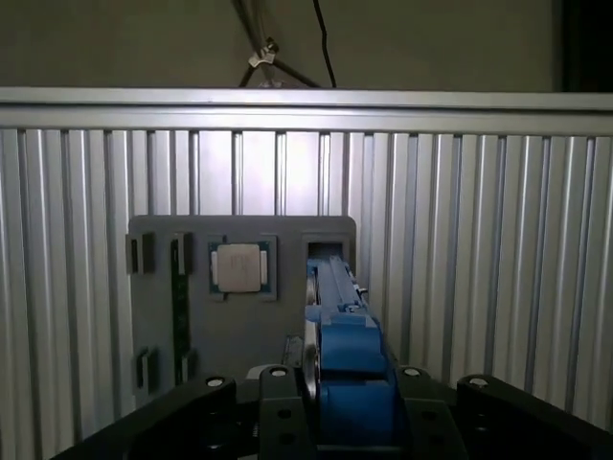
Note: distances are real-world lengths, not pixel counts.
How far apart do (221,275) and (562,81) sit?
1155mm

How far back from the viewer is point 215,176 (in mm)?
341

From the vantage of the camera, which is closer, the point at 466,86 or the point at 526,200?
the point at 526,200

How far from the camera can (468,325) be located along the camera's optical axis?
1.156 ft

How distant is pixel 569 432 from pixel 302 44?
109.3 cm

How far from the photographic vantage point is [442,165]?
338 millimetres

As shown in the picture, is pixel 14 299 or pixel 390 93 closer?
pixel 390 93

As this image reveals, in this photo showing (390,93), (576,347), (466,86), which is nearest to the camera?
(390,93)

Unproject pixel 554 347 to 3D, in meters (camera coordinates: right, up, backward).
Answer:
(0.233, -0.106, -0.354)

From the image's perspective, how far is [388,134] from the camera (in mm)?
336

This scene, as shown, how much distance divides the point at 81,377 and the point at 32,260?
12.1 cm

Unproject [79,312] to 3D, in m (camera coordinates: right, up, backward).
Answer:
(-0.216, -0.074, -0.355)

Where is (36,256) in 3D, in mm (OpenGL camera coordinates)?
(-254, -20, -352)

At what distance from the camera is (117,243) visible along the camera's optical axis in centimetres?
34.9

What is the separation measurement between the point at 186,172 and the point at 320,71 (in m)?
0.798

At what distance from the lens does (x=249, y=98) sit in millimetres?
331

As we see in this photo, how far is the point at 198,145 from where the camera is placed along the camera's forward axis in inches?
13.38

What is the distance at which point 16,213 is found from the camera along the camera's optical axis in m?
0.348

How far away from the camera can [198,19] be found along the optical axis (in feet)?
3.419

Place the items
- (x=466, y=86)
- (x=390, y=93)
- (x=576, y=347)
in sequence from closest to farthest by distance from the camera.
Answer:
(x=390, y=93) → (x=576, y=347) → (x=466, y=86)

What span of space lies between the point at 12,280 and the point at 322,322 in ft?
1.179

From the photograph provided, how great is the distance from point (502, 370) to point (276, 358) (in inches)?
8.35
